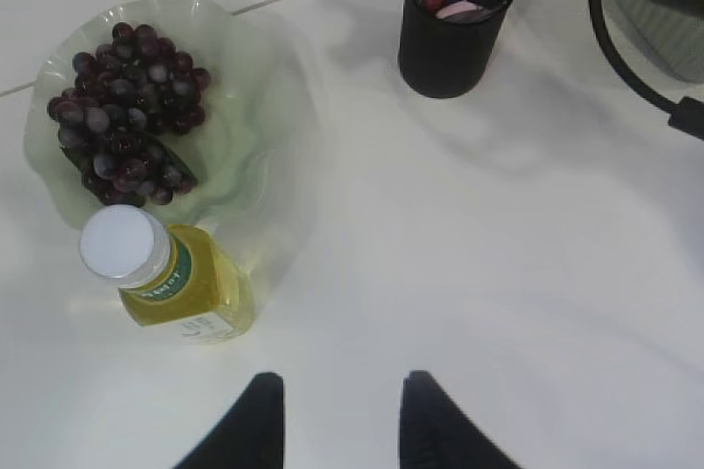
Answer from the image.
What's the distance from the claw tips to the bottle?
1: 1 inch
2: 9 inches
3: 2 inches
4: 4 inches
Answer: 2
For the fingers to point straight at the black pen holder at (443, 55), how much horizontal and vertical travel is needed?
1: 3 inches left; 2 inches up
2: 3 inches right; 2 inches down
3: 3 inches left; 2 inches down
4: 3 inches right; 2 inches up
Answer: 4
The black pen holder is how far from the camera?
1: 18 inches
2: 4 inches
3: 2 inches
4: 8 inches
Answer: 1
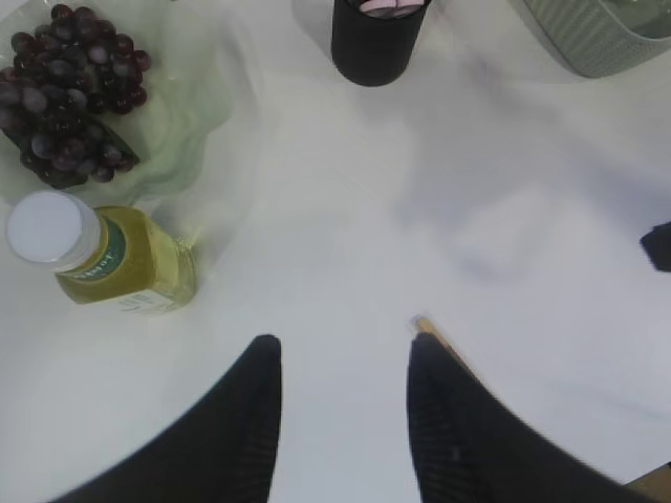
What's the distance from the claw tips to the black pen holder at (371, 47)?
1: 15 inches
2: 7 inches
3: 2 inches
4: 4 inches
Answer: 1
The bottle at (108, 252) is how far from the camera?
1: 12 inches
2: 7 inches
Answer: 1
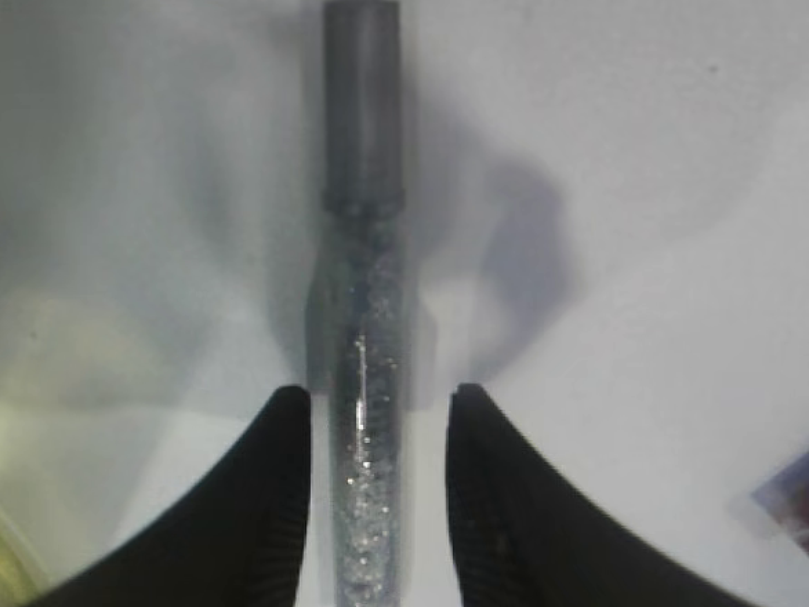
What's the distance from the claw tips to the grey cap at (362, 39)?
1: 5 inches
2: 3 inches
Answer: 2
